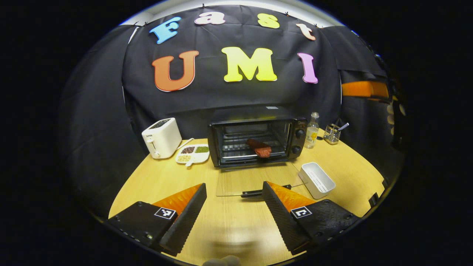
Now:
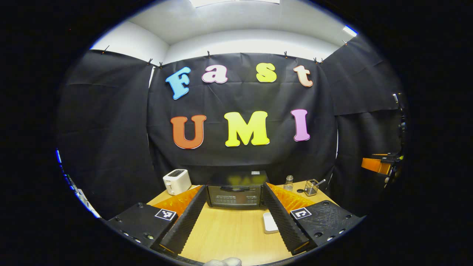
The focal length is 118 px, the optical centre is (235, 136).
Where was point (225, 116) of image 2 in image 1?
[223, 50]
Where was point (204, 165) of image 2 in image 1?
[197, 109]
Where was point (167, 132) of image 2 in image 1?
[147, 78]
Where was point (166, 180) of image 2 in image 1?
[146, 135]
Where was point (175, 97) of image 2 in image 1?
[159, 42]
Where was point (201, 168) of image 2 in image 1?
[193, 114]
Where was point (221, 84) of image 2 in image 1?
[218, 25]
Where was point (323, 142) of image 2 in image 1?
[329, 91]
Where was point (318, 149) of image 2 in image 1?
[325, 97]
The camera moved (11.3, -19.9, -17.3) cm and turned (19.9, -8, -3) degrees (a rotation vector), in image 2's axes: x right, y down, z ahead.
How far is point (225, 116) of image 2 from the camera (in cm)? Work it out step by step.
Same point in image 1: (223, 50)
Lens distortion: too large to triangulate
Estimated depth ≈ 88.6 cm
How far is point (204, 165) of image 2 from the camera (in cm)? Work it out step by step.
Same point in image 1: (197, 109)
Lens distortion: too large to triangulate
Estimated depth ≈ 87.5 cm
